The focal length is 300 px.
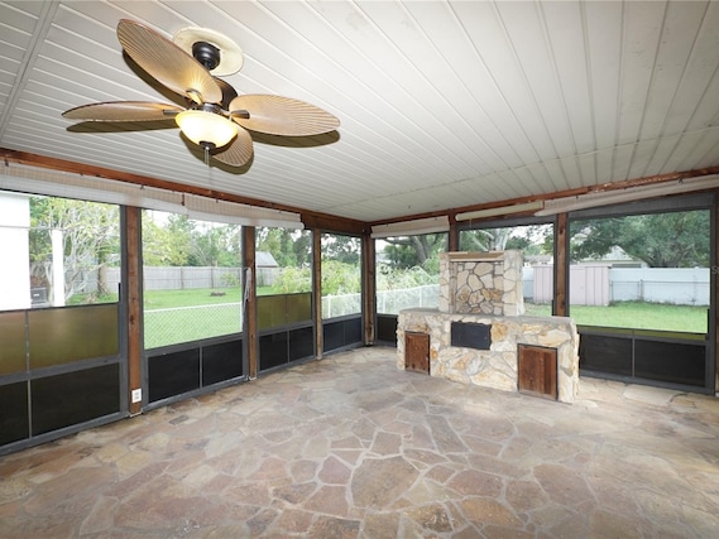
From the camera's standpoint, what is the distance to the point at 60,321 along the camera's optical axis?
289cm

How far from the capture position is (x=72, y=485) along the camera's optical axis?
7.18 feet

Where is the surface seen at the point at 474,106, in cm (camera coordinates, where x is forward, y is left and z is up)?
(204, -76, 108)

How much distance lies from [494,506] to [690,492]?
53.2 inches

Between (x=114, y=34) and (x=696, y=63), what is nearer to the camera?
(x=114, y=34)

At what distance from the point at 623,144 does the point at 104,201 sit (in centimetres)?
493

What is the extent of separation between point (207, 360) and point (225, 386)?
18.0 inches

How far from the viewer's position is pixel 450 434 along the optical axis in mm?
2885

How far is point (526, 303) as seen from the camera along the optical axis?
16.3 feet

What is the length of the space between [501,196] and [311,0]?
160 inches

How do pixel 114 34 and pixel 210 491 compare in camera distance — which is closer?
pixel 114 34

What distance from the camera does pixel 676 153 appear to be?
9.86 feet

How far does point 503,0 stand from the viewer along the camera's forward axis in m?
1.23

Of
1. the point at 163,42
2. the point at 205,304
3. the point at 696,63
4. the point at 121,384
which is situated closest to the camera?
the point at 163,42

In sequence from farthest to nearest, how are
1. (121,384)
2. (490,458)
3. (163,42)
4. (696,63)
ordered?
(121,384), (490,458), (696,63), (163,42)

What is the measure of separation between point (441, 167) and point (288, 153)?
5.17 ft

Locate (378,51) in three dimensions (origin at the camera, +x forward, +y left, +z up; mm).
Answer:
(1494, -89, 1069)

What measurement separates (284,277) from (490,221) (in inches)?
140

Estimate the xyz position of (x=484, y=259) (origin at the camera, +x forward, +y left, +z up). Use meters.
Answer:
(4.49, -1.81, 0.15)

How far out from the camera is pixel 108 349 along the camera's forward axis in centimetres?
317

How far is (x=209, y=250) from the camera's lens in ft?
13.4

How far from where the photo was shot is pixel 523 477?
89.9 inches

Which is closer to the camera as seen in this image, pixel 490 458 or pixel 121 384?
pixel 490 458
